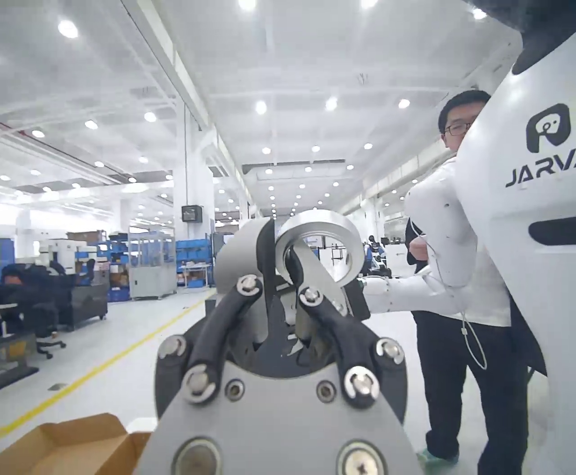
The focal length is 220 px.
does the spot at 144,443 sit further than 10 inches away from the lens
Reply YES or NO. YES
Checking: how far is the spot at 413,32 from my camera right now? 516.8 centimeters
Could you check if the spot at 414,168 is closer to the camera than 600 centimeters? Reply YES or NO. NO
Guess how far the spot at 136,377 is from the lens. 195.8 centimeters
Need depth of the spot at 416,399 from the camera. 148.6 centimeters
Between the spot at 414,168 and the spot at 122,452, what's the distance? 1204.4 centimeters
